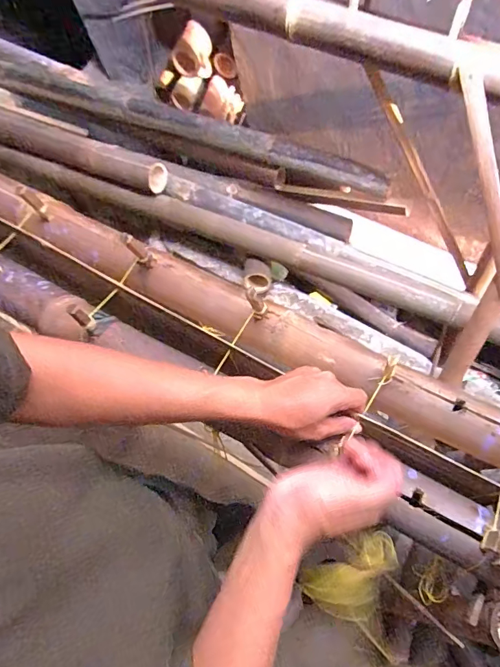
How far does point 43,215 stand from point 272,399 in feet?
1.60

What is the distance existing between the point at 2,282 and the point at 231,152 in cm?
89.5

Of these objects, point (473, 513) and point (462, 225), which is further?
point (462, 225)

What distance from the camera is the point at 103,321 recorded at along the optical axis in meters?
0.65

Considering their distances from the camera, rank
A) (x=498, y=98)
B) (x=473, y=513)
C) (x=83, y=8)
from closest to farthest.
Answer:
(x=473, y=513)
(x=498, y=98)
(x=83, y=8)

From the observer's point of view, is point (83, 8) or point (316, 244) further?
point (83, 8)

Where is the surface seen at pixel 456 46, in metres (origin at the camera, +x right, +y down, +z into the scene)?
(0.358, -0.471, 0.774)

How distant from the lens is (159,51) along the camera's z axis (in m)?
2.24

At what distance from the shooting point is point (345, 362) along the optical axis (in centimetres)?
55.9

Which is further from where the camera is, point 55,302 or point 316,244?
point 316,244

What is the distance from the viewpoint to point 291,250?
123.4 centimetres

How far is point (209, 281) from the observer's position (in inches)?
25.11

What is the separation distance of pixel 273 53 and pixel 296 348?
112.9 cm

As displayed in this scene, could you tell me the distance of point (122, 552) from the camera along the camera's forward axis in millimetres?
350

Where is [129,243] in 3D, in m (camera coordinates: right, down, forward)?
(-0.153, -0.110, 0.640)

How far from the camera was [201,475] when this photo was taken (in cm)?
94.7

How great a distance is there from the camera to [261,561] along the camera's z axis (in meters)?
0.34

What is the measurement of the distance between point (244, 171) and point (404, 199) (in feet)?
1.61

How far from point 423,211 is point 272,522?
4.167 feet

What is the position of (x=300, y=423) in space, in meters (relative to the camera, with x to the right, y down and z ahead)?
(0.057, 0.101, 0.448)

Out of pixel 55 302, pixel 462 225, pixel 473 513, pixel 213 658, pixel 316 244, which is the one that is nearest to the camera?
pixel 213 658

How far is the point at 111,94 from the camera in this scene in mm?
1521

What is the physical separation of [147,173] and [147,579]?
46.48 inches
